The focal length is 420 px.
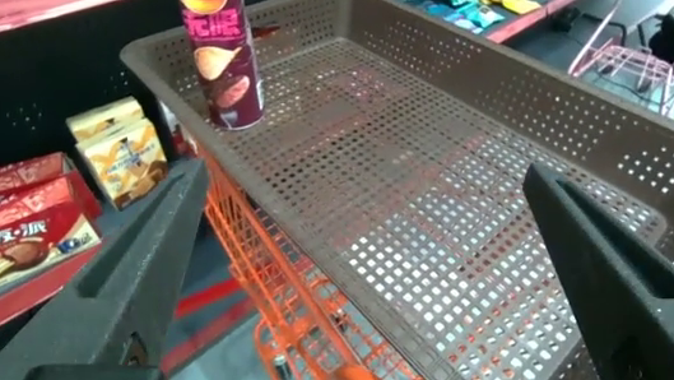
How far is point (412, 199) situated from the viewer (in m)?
0.419

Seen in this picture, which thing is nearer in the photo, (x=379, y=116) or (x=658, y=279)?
(x=658, y=279)

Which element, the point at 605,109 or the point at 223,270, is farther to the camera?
the point at 223,270

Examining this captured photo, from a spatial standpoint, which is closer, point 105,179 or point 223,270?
point 105,179

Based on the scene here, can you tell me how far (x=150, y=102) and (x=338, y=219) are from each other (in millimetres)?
595

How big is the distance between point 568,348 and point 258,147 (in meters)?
0.342

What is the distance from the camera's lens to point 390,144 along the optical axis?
0.469 metres

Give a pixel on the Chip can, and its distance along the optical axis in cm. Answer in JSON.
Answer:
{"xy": [219, 45], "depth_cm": 40.1}

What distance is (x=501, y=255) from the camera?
376 millimetres

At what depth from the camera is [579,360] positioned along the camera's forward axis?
29.6cm

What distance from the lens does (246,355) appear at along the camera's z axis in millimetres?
1072

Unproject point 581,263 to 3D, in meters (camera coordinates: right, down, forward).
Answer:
(0.055, 0.017, 0.094)

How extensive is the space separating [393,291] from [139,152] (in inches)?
22.01

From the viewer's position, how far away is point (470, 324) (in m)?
0.331

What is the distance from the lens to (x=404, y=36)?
0.559 metres

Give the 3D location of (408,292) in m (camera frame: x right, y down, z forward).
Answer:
(0.060, 0.086, 0.350)

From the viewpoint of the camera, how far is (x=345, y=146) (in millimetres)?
467

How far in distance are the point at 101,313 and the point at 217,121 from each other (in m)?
0.421
